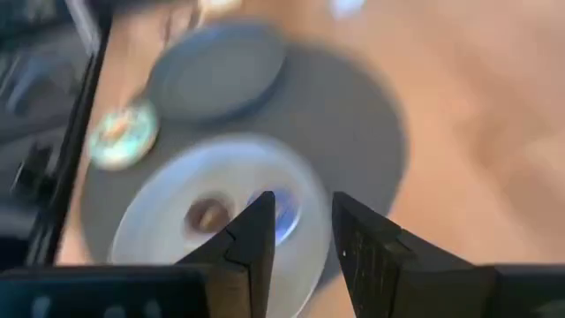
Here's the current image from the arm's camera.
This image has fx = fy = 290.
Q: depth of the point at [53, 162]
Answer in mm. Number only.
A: 351
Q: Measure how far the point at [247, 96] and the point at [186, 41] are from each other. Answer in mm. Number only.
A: 175
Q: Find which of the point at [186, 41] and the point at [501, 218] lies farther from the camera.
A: point at [186, 41]
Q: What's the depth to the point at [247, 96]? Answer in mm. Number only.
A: 359
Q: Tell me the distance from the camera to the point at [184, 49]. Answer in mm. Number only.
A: 448
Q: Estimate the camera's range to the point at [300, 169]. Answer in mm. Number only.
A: 272
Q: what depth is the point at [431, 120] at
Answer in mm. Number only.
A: 295
